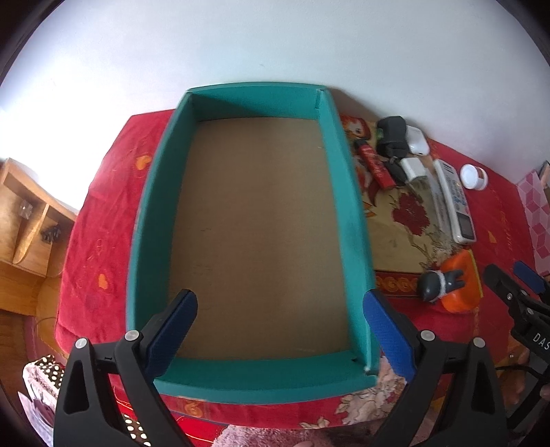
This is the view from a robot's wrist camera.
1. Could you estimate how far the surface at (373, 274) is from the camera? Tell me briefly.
Along the camera's viewing axis, the surface at (373, 274) is 144 mm out.
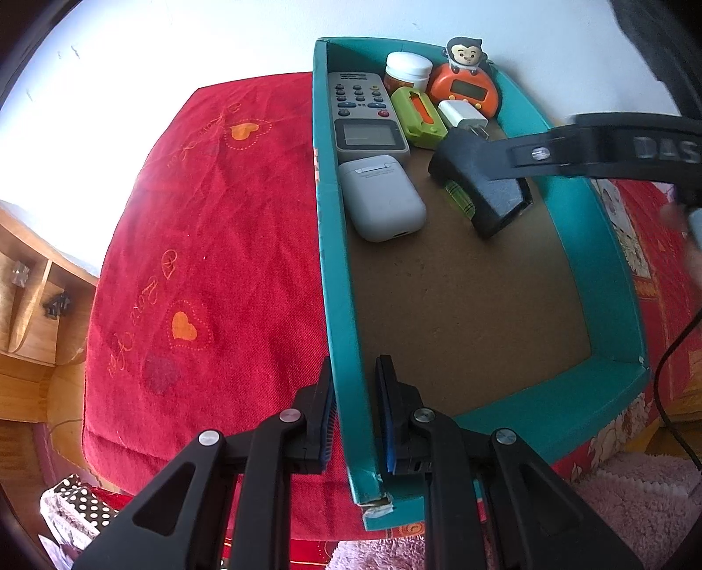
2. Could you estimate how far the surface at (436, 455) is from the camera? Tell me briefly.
Along the camera's viewing axis, the surface at (436, 455) is 61 mm out.
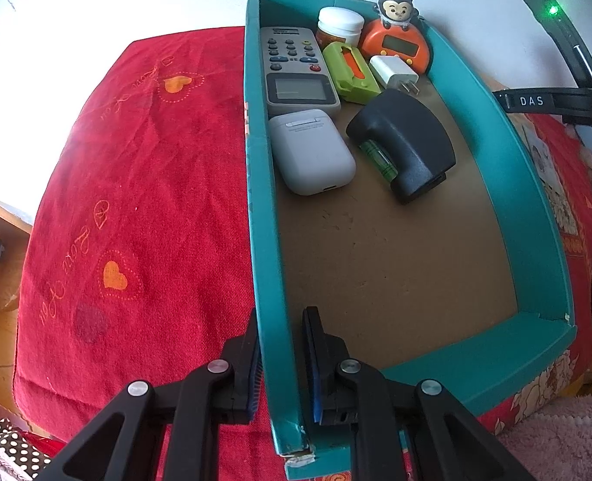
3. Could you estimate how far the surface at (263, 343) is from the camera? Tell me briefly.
Along the camera's viewing axis, the surface at (263, 343) is 87 mm out.
